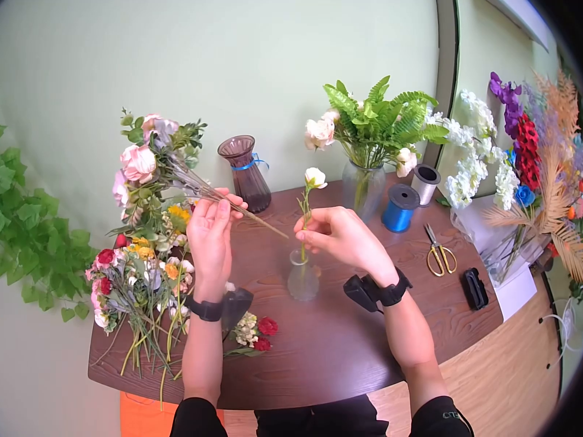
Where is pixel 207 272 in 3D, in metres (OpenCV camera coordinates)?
(-0.119, 0.077, 0.296)

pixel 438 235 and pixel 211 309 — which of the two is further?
pixel 438 235

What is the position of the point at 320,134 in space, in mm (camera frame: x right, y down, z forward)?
(51, -140, 354)

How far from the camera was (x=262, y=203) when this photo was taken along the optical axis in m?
0.651

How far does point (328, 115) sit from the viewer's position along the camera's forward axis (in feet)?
1.203

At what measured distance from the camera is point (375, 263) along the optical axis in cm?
27.7

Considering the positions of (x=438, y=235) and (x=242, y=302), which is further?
(x=438, y=235)

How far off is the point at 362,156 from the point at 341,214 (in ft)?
0.718

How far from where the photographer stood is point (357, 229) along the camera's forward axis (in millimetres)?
290

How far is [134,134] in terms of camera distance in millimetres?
218

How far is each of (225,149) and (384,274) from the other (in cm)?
48.0

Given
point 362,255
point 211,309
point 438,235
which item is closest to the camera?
point 362,255

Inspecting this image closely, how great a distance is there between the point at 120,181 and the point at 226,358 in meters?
0.391

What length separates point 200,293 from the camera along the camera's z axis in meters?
0.296

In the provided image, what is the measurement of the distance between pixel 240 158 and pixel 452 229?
0.626 metres

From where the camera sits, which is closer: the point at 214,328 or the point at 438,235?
the point at 214,328

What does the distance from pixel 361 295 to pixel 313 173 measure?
7.68 inches

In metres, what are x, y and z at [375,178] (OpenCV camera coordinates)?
(0.189, -0.089, 0.468)

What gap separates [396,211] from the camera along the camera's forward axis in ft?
1.759

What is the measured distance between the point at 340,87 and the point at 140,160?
1.164 feet

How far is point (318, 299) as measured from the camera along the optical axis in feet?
1.537

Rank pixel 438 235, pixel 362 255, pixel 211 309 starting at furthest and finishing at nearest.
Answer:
pixel 438 235, pixel 211 309, pixel 362 255

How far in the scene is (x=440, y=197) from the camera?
61.2 centimetres
